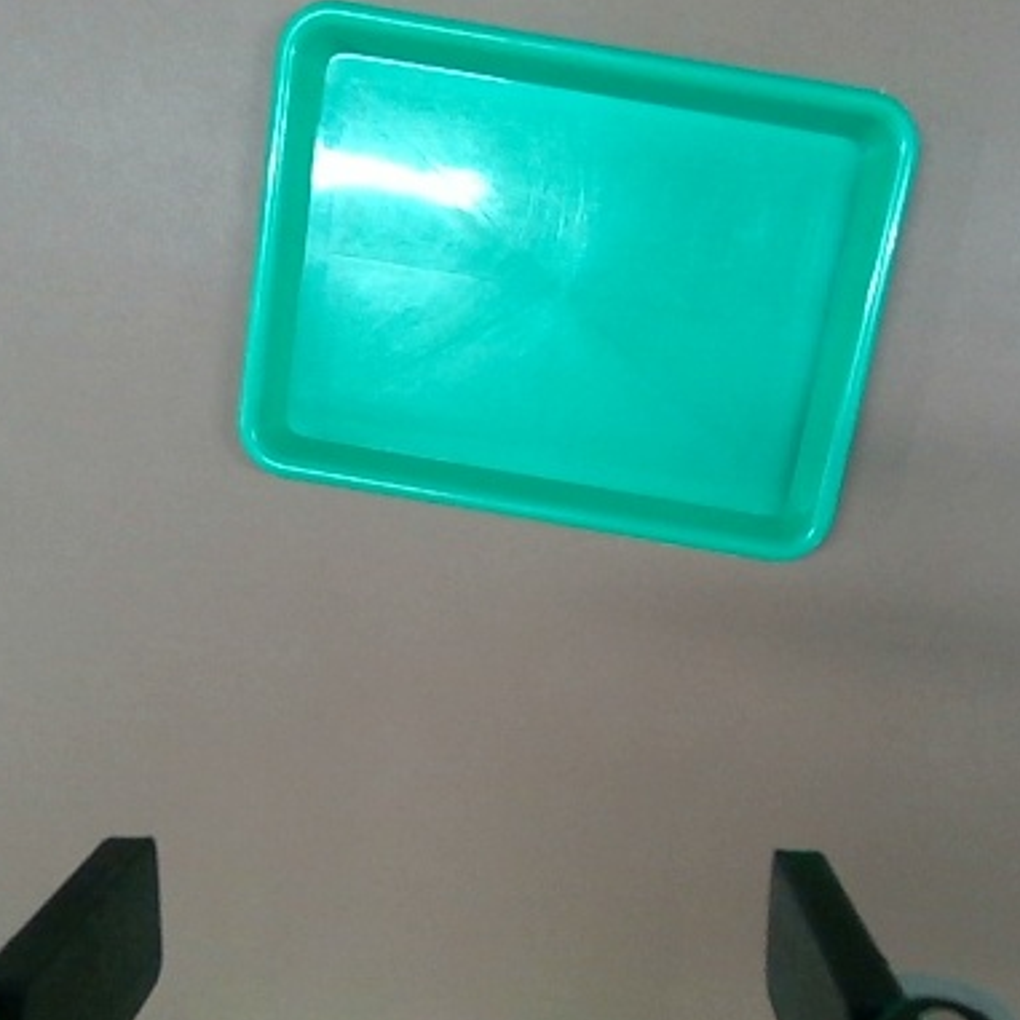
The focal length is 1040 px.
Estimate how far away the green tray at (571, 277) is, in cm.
56.0
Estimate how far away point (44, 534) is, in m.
0.624
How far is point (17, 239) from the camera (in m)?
0.586
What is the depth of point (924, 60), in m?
0.548
